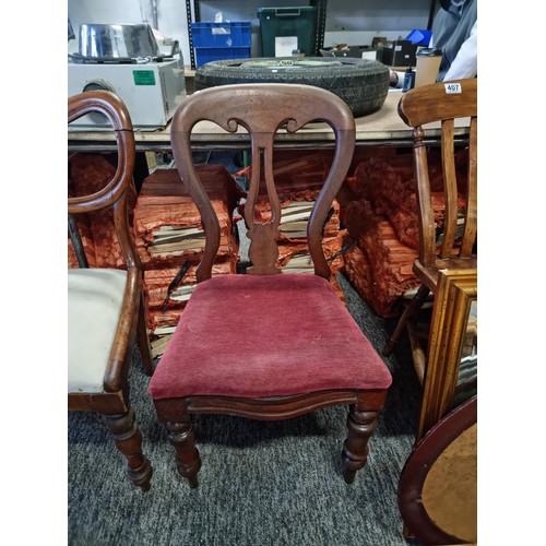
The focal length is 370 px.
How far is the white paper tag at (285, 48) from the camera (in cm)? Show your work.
Edges: (274, 46), (297, 46)
True size ≈ 18.1 cm
Apparent size = 297 - 274 = 23 px
Distance = focal length × true size / apparent size = 370 × 18.1 / 23 = 291.2 cm
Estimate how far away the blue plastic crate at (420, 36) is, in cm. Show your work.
Edges: (406, 36), (431, 38)
True size ≈ 19.7 cm
Apparent size = √((431 - 406)² + (38 - 36)²) = 25 px
Distance = focal length × true size / apparent size = 370 × 19.7 / 25 = 291.6 cm
